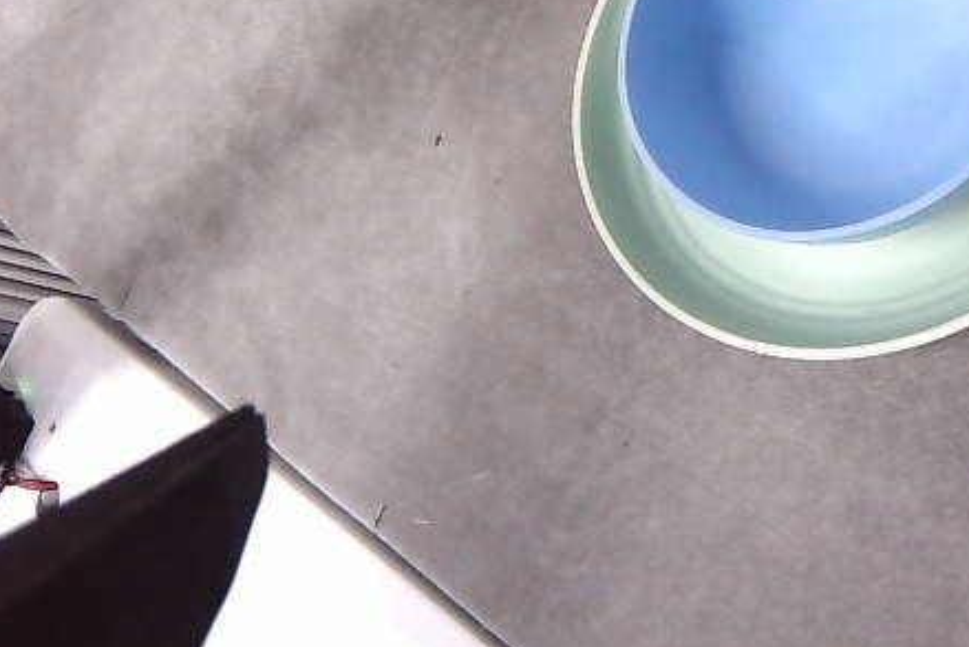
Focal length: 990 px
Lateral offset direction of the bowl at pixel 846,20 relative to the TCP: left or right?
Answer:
right
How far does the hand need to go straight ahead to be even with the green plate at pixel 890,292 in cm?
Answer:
17.6
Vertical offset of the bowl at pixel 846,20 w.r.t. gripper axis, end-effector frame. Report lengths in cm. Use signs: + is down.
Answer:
-0.3
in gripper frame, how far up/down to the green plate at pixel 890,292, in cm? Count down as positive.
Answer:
6.9
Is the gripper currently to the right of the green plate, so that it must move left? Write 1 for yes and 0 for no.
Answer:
0
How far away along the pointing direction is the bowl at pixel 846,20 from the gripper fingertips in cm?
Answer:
24.2
